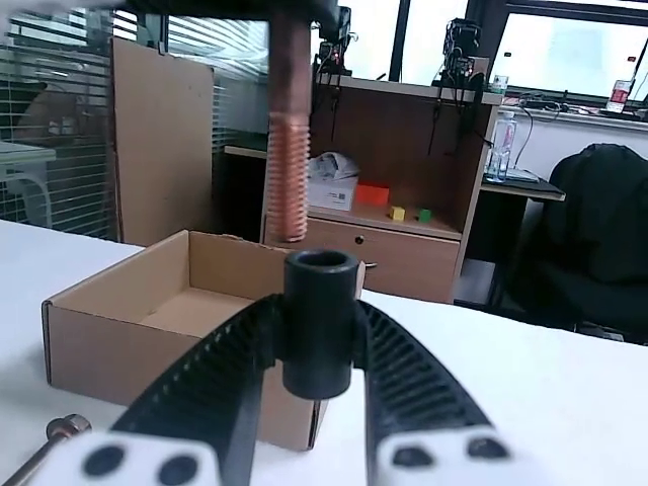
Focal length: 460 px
| the surface at (589, 30) vs the sleeve at (320, 335) closest | sleeve at (320, 335) |
| depth to the table at (577, 404) (mm) | 314 |
| the surface at (554, 369) or the cardboard box at (131, 349) nearer camera | cardboard box at (131, 349) |
| distance camera to the surface at (539, 57) (mm) | 1942 |
